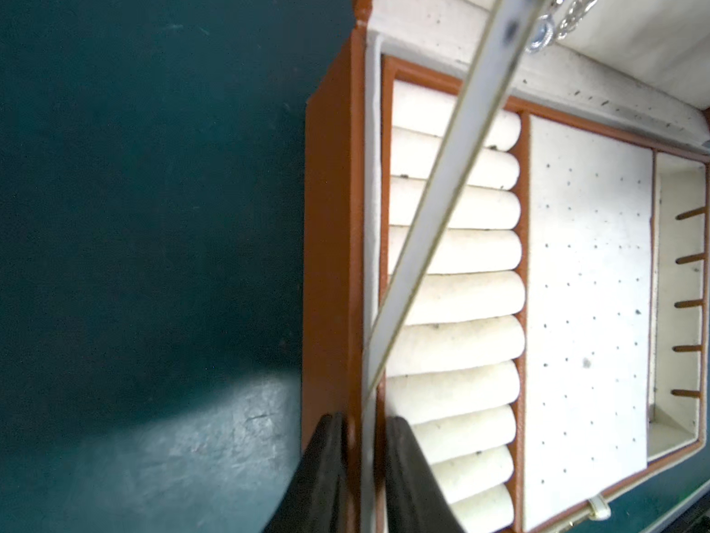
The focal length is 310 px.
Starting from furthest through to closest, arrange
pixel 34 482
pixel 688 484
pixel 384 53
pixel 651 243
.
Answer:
pixel 688 484 > pixel 651 243 > pixel 34 482 > pixel 384 53

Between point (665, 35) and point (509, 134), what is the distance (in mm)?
77

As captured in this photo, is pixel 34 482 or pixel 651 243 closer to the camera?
pixel 34 482

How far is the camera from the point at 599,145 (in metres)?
0.13

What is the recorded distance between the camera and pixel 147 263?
0.12 metres

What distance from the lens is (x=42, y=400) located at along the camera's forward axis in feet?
0.35

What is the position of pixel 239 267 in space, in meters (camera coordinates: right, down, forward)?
(-0.048, 0.000, 0.130)

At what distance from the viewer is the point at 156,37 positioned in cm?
11.5

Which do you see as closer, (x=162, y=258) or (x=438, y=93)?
(x=438, y=93)

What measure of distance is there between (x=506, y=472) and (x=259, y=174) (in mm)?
151

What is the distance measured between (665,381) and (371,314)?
0.23m

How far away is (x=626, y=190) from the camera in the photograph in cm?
14.0

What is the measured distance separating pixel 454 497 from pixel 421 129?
0.392 ft

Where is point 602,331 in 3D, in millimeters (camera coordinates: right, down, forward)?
(117, 29, 141)

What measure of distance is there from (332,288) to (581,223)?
0.373ft

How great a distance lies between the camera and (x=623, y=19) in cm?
11.2

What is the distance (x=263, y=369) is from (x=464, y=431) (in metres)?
0.08

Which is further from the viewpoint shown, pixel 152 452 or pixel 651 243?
pixel 651 243

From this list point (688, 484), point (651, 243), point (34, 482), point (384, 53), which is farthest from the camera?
point (688, 484)

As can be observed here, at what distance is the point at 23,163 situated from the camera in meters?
0.10

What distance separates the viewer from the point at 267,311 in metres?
0.14

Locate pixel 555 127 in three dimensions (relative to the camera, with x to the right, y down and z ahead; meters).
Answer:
(0.082, -0.053, 0.121)

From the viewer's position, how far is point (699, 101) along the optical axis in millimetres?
156
